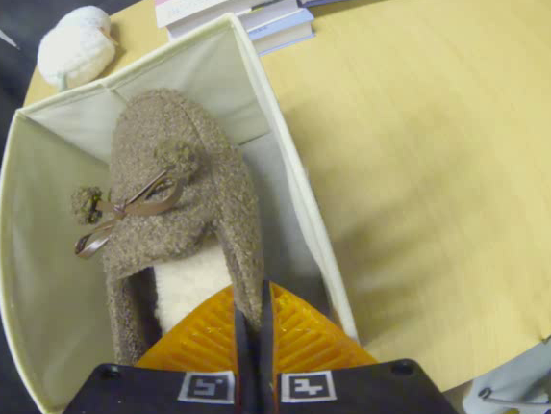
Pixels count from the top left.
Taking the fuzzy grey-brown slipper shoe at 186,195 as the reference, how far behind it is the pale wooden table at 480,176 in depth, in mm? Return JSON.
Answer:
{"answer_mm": 112}
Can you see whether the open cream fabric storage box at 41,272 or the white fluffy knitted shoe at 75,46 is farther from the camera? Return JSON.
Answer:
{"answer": "white fluffy knitted shoe"}
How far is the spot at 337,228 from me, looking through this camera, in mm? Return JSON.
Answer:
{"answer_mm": 271}
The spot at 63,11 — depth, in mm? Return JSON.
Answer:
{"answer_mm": 483}
